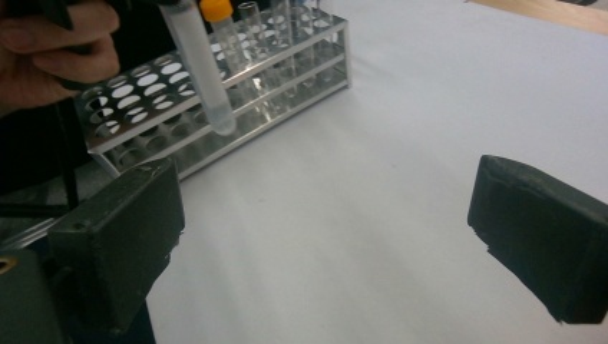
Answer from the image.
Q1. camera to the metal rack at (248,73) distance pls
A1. ~26.2 centimeters

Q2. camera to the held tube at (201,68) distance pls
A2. ~14.3 centimeters

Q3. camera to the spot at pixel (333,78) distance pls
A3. ~32.6 centimeters

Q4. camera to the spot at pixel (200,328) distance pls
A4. ~19.8 centimeters

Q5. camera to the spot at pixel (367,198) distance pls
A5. ~24.2 centimeters

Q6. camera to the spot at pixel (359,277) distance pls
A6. ~20.2 centimeters

